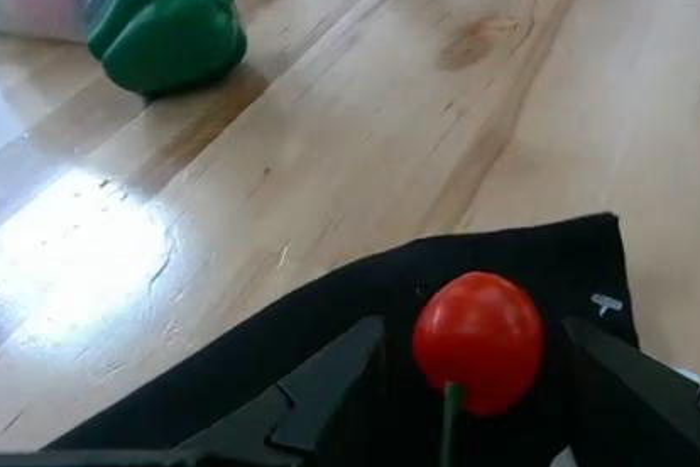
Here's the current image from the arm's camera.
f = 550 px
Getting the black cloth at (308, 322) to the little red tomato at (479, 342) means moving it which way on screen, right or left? Right
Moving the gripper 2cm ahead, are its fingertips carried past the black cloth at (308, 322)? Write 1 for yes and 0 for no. 1
